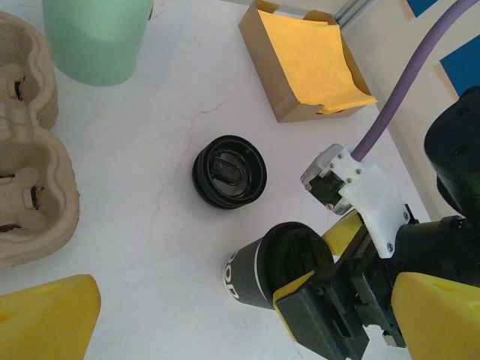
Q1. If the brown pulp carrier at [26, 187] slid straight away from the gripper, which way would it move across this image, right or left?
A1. left

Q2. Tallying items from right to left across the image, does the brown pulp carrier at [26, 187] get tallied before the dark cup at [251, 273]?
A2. no

